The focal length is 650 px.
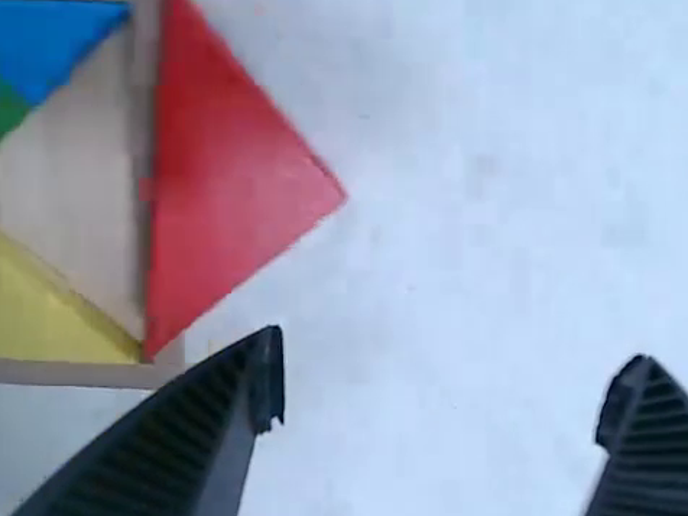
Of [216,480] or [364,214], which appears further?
[364,214]

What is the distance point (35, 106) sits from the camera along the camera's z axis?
15.4 cm

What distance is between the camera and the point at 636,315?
0.19 meters

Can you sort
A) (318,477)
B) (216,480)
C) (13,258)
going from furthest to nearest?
(318,477) → (13,258) → (216,480)

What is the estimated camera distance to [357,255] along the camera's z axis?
0.18 meters

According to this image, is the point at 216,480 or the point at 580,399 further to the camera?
the point at 580,399

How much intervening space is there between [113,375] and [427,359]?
9.3 cm

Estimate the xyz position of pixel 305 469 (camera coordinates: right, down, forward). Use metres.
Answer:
(-0.013, 0.070, 0.218)

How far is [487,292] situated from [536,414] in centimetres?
4.9

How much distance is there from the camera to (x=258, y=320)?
0.19m

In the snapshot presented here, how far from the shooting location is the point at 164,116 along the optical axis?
15.7 cm

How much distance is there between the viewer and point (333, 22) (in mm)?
149

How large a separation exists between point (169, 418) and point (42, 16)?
99mm

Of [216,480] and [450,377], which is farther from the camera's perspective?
[450,377]

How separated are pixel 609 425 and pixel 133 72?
12.5cm

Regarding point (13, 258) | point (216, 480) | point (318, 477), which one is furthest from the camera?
point (318, 477)

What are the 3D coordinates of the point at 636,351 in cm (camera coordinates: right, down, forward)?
(8.5, 2.7, 19.4)

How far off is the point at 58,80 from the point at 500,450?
0.17 m

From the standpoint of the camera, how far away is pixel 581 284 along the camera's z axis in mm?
183

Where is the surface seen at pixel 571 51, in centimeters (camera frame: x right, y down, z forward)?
(5.3, -4.8, 15.3)

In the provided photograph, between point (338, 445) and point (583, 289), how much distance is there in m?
0.09

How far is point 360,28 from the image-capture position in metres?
0.15

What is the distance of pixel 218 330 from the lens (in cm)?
19.1
